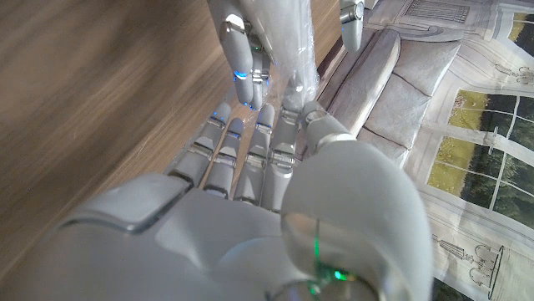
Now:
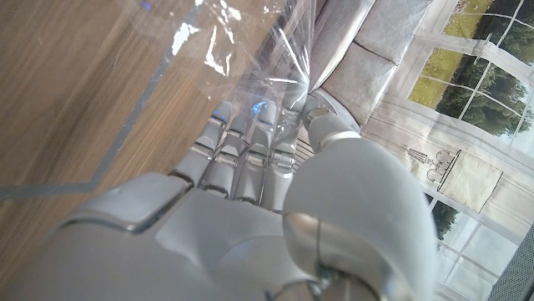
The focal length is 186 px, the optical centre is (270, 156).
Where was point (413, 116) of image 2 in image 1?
[437, 202]
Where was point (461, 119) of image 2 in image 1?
[493, 209]
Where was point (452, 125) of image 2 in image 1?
[484, 216]
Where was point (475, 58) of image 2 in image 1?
[488, 148]
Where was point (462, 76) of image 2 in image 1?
[480, 164]
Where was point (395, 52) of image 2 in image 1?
[405, 138]
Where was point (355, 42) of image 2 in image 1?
[364, 127]
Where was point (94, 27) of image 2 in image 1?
[130, 120]
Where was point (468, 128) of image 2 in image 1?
[503, 220]
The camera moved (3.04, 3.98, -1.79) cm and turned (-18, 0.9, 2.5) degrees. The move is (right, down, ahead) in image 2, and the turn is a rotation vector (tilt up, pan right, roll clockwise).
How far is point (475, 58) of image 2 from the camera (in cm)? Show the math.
In image 1: (488, 148)
Lens distortion: small, but non-square pixels can throw off triangulation
Estimated depth: about 48.1 cm
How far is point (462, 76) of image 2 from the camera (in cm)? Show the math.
In image 1: (480, 164)
Lens distortion: small, but non-square pixels can throw off triangulation
Estimated depth: about 48.5 cm
